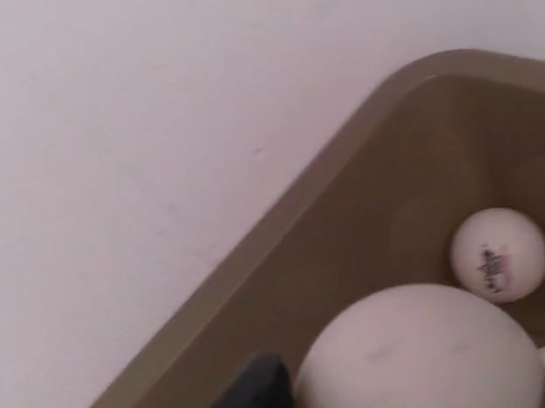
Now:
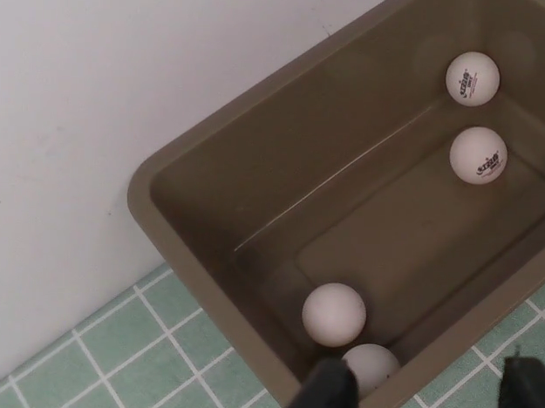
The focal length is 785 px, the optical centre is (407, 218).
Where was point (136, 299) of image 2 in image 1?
out of view
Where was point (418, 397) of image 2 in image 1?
out of view
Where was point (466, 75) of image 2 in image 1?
[488, 254]
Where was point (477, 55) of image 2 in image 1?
[494, 214]
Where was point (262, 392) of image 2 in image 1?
out of view
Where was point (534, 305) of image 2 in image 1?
out of view
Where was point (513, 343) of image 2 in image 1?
out of view
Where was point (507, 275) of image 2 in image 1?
out of view
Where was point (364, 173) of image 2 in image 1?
out of view
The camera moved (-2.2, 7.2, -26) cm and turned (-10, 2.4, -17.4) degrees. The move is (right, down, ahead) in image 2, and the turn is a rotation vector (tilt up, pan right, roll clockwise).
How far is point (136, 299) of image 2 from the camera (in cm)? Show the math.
Match in image 1: out of view, so can't triangulate
Estimated depth ≈ 54.7 cm
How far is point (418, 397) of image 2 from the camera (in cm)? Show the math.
Match in image 1: out of view, so can't triangulate
Estimated depth ≈ 48.5 cm
